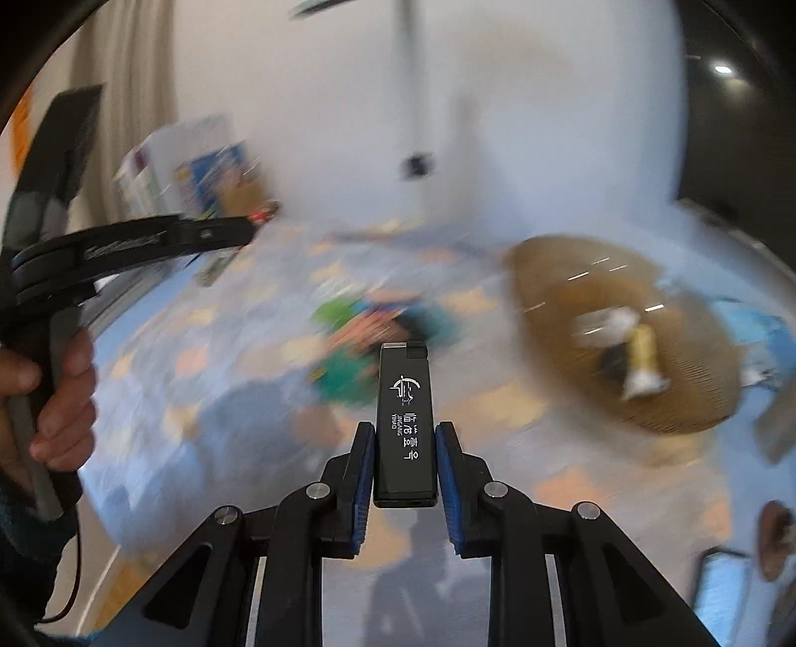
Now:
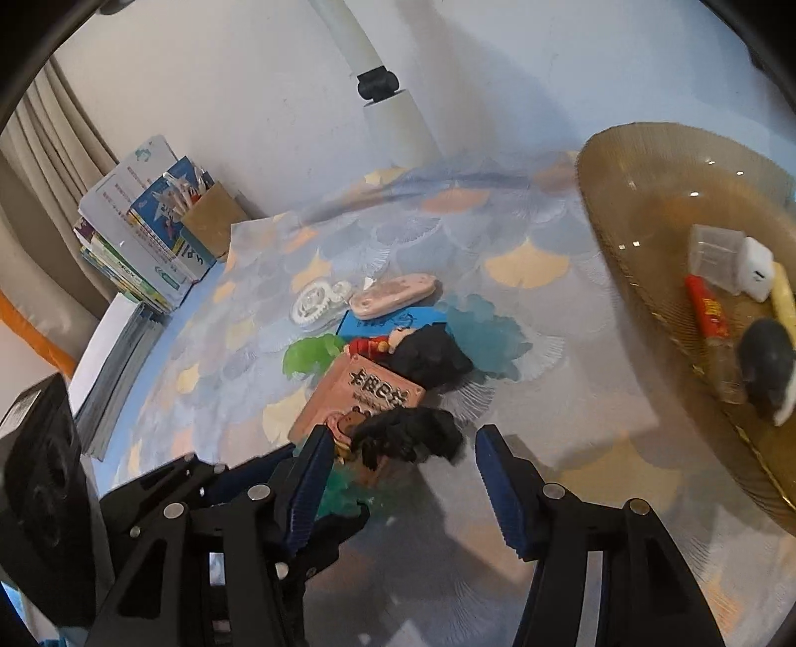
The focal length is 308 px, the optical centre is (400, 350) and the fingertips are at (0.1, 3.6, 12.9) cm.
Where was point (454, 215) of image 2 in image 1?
[439, 263]
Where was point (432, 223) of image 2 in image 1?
[423, 264]
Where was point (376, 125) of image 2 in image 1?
[406, 188]
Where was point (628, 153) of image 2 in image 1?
[549, 254]
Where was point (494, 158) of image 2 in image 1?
[472, 236]
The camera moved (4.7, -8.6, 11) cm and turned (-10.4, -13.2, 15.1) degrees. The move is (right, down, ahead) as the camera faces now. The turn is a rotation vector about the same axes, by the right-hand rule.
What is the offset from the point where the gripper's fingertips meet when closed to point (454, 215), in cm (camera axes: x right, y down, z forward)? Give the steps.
Match in image 1: (439, 263)
Lens distortion: too large to triangulate
Depth ≈ 21.7 cm
Right of the camera ≈ 4.1 cm
Down from the camera ≈ -10.3 cm
Offset = (right, down, depth) - fingertips = (4.1, -10.3, 21.7) - (0.1, 3.6, 12.9) = (4.0, -13.9, 8.8) cm
Between the fingers? no
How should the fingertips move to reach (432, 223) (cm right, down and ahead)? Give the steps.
Match in image 1: (423, 264)
Lens distortion: too large to triangulate
Depth ≈ 22.2 cm
Right of the camera ≈ 2.4 cm
Down from the camera ≈ -9.8 cm
Offset = (right, down, depth) - fingertips = (2.4, -9.8, 22.2) - (0.1, 3.6, 12.9) = (2.3, -13.4, 9.3) cm
Between the fingers? no
